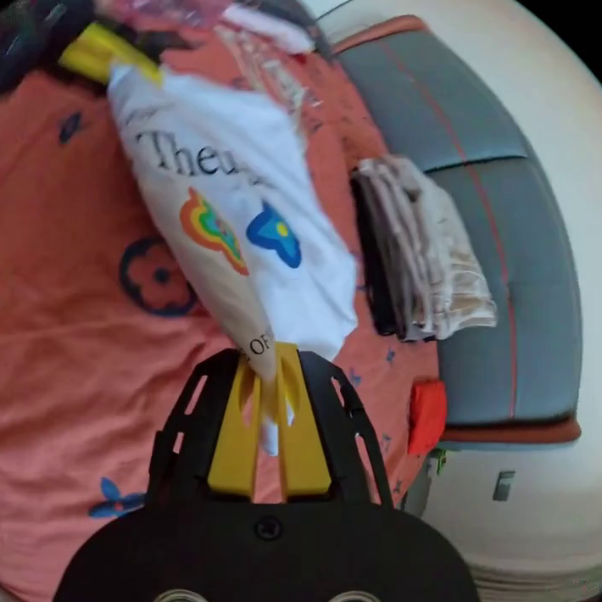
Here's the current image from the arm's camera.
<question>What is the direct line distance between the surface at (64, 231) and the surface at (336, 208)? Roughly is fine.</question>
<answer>Approximately 0.43 metres</answer>
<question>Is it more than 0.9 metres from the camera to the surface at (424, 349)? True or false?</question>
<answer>False</answer>
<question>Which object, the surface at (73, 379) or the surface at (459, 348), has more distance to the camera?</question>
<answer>The surface at (459, 348)</answer>
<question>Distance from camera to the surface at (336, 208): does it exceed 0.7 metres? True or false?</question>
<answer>False</answer>
